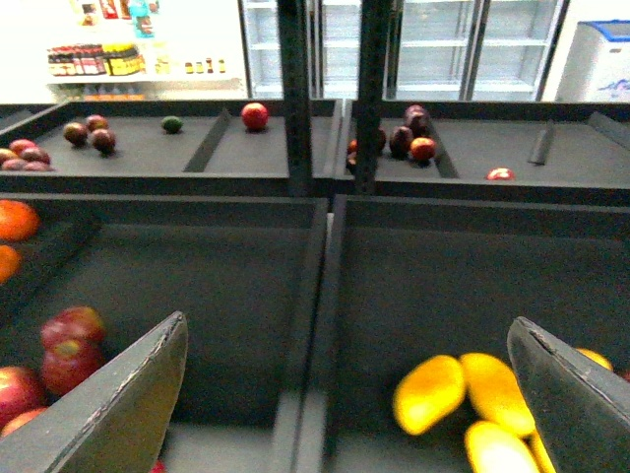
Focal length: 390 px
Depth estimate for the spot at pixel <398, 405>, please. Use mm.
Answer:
486 mm.
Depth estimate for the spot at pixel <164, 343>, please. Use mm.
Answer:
85 mm.
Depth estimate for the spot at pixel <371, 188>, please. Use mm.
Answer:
867 mm.
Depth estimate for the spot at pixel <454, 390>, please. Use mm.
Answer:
481 mm.
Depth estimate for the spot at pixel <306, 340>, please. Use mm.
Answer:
542 mm.
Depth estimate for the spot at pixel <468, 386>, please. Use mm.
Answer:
501 mm.
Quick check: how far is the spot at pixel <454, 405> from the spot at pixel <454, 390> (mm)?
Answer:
21 mm.
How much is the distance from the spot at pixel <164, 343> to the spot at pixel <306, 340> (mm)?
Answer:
471 mm.
